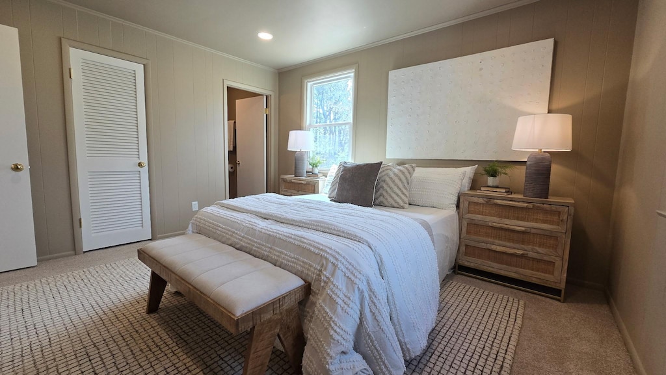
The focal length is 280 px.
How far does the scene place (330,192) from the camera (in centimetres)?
283

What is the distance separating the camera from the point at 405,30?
3.04 meters

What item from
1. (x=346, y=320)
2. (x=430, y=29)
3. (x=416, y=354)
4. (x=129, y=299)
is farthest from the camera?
(x=430, y=29)

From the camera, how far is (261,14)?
2.74m

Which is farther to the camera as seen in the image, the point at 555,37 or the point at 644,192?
the point at 555,37

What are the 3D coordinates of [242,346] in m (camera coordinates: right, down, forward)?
(-0.50, 0.88, 1.55)

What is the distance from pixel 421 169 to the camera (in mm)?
2836

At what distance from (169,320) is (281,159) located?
3158 mm

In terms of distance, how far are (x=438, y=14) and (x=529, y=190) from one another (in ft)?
5.99

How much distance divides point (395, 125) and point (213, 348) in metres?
2.74

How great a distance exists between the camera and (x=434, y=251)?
5.88 feet

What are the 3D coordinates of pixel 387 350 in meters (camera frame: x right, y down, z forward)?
(0.24, 0.72, 1.24)

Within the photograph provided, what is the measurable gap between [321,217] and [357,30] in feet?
7.62

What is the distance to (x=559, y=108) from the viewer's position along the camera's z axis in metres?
2.35

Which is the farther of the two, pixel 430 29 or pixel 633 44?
pixel 430 29

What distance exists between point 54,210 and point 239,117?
293 centimetres

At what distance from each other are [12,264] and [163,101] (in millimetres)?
2113

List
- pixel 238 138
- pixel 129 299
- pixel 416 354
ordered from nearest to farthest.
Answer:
pixel 416 354
pixel 129 299
pixel 238 138

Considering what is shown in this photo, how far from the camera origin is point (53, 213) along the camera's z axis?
2729mm

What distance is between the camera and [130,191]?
126 inches

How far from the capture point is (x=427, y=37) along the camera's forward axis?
3.02 meters

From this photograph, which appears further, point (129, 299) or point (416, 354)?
point (129, 299)

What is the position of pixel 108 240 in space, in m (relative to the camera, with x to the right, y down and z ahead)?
(-2.48, 0.59, 3.10)
